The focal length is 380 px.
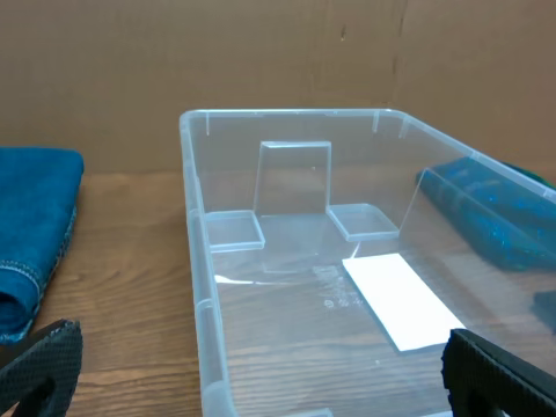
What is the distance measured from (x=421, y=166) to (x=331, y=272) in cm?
16.7

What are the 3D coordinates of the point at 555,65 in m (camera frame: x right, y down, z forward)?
(0.505, -0.261, 0.701)

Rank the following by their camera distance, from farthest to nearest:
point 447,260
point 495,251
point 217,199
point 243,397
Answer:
point 217,199 → point 447,260 → point 495,251 → point 243,397

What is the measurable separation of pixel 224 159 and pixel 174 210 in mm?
106

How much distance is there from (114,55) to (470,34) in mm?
561

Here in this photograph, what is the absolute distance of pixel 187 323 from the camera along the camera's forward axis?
32.2 centimetres

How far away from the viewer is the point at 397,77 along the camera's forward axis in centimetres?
63.2

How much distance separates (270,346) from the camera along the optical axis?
1.009ft

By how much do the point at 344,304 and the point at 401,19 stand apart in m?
0.464

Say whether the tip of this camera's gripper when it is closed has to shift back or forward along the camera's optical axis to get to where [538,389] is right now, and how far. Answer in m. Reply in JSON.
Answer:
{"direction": "back", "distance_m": 0.029}

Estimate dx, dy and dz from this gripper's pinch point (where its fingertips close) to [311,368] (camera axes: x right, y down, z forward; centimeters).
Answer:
(3.1, 9.1, 19.8)

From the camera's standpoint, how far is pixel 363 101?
0.637m

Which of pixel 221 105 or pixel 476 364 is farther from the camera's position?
pixel 221 105

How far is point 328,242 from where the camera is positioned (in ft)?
1.458

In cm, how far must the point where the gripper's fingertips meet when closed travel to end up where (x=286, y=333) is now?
23.9

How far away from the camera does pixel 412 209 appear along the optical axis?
462 mm

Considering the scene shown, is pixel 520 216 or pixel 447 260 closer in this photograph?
pixel 520 216

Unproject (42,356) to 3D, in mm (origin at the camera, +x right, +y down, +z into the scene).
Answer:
(-50, 31, 77)

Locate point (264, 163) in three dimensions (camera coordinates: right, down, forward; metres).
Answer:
(-0.016, -0.054, 0.455)

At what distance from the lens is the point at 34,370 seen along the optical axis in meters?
0.074

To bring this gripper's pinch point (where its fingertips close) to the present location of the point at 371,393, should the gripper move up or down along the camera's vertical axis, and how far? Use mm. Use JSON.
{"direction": "down", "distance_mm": 102}

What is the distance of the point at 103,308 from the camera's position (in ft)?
1.080

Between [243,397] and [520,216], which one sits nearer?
[243,397]

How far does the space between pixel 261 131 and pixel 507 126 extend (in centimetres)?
55.7

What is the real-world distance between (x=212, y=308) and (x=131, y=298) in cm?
20.9

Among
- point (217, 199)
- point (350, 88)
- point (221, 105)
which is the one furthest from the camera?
point (350, 88)

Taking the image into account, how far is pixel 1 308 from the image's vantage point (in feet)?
0.894
